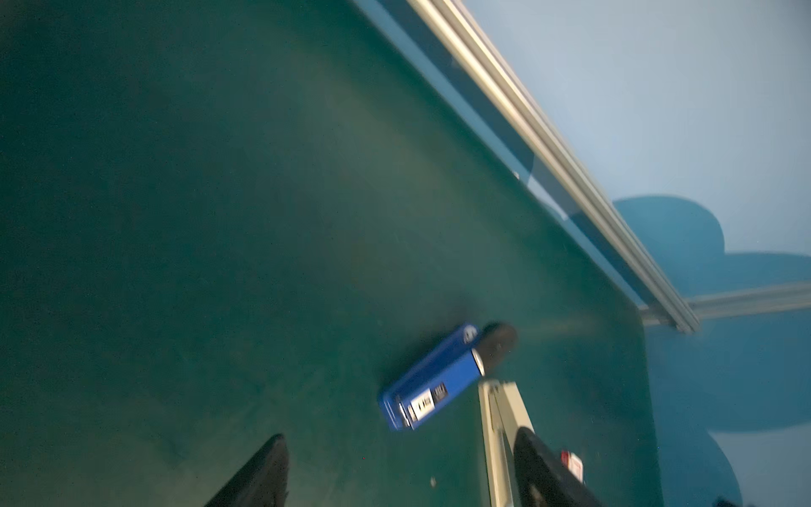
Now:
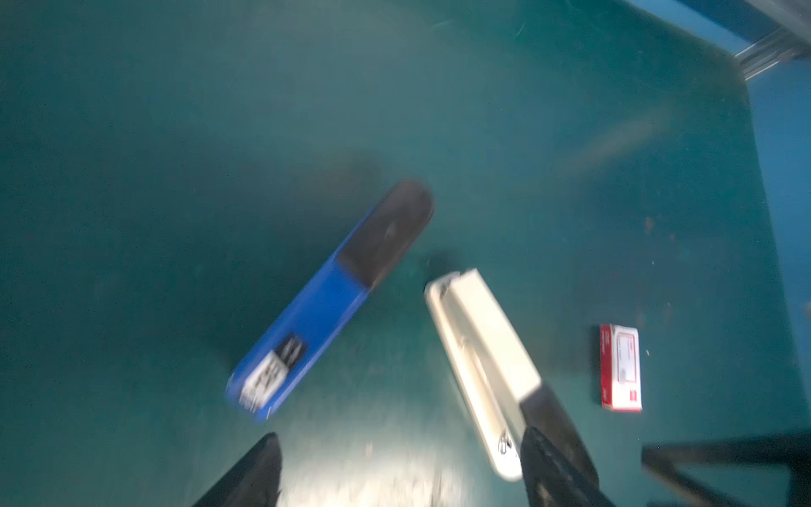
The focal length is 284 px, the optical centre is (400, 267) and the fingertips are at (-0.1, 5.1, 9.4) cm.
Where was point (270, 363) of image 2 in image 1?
[427, 396]
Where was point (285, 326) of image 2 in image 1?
[440, 378]
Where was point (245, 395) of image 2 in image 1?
[411, 409]
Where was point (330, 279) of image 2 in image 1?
[467, 360]
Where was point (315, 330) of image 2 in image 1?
[453, 386]
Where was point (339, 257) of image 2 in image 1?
[473, 350]
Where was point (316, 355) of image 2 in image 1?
[447, 401]
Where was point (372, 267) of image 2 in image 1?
[487, 362]
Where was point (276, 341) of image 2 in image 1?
[433, 384]
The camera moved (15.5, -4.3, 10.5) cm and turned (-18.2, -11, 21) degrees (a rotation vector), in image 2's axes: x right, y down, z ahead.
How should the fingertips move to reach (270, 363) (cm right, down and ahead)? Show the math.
Same point in image 1: (427, 396)
Lens distortion: small
Corrected for the turn = (427, 396) rotated by (18.2, 11, -21) degrees = (506, 276)
Disparity in x = 506 - 270 = 236 px
Pixels from centre = 506 - 400 = 106 px
Depth = (focal length × move right - pixels from centre × move ahead) / disparity = (284 × 15.5 - 106 × 10.5) / 236 = (4402 - 1113) / 236 = 3289 / 236 = 13.9 cm
Right of the camera ≈ -6.4 cm
Down from the camera ≈ 4.4 cm
From the fingertips = (right, down, depth) - fingertips = (-6.4, 4.4, 13.9) - (-0.1, 5.1, 9.4) = (-6.3, -0.7, 4.5) cm
Would the fingertips close on that exact spot? no
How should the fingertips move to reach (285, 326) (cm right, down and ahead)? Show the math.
Same point in image 1: (440, 378)
Lens distortion: small
Corrected for the turn = (440, 378) rotated by (18.2, 11, -21) degrees = (514, 257)
Disparity in x = 514 - 285 = 229 px
Pixels from centre = 514 - 400 = 114 px
Depth = (focal length × move right - pixels from centre × move ahead) / disparity = (284 × 15.5 - 114 × 10.5) / 229 = (4402 - 1197) / 229 = 3205 / 229 = 14.0 cm
Right of the camera ≈ -5.7 cm
Down from the camera ≈ 2.7 cm
From the fingertips = (right, down, depth) - fingertips = (-5.7, 2.7, 14.0) - (-0.1, 5.1, 9.4) = (-5.6, -2.4, 4.6) cm
Would the fingertips close on that exact spot? no
